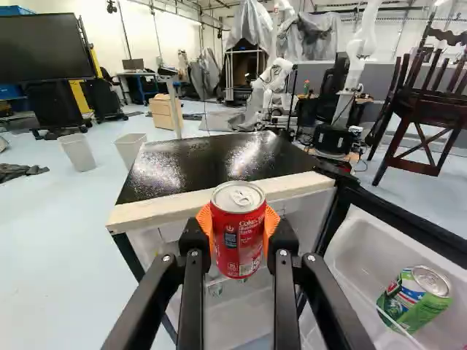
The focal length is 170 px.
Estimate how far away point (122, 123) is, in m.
4.048
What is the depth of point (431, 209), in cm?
149.7
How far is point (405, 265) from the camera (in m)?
0.293
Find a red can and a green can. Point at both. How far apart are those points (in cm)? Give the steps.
Red can: at (237, 200), depth ≈ 17.5 cm
Green can: at (417, 295), depth ≈ 24.2 cm
Gap in the image plane ≈ 29.6 cm
Depth gap = 24.2 - 17.5 = 6.7 cm
Distance = √(gap in the image plane² + depth gap²) = √(29.6² + 6.7²) = 30.3 cm
